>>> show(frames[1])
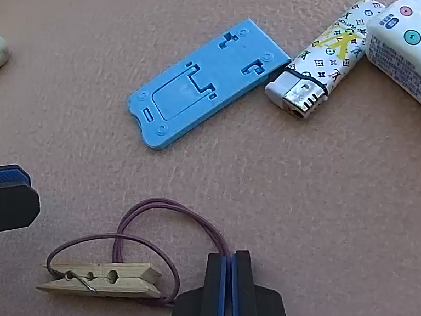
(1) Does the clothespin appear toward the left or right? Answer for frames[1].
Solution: left
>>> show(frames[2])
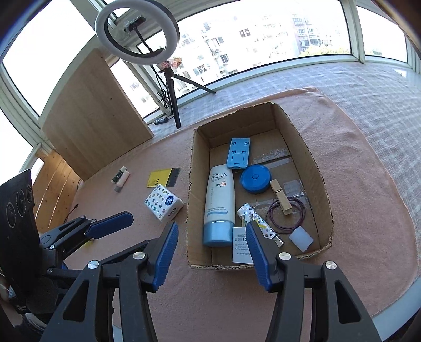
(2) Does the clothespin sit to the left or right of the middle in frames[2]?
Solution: right
